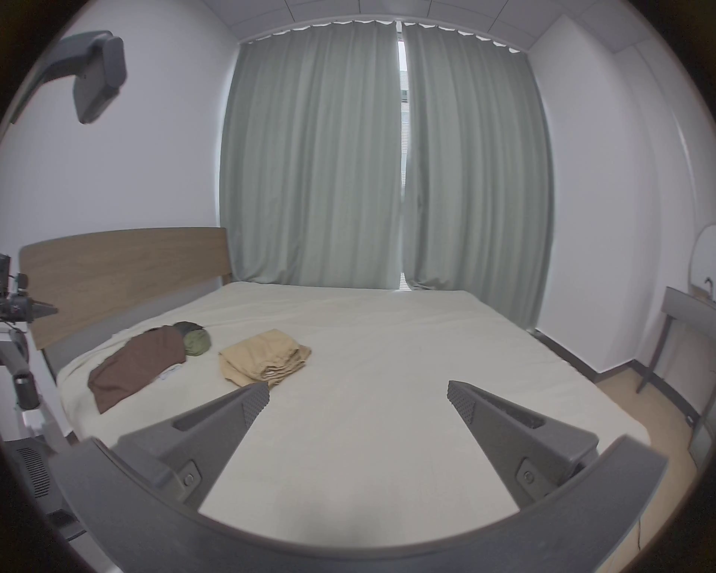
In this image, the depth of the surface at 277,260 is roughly 1.47 m.
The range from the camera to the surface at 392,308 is 1.06 m.
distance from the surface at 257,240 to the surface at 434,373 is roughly 1.54 m
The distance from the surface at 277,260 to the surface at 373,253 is 0.76 m.
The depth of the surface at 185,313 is 0.82 m.
